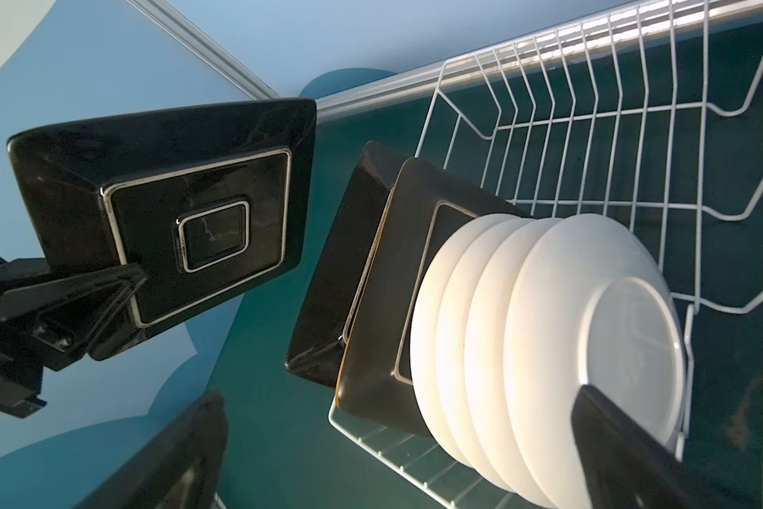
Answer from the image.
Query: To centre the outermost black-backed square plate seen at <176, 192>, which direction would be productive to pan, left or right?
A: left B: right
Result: A
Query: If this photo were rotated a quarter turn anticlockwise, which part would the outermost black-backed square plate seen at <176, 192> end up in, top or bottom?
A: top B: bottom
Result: B
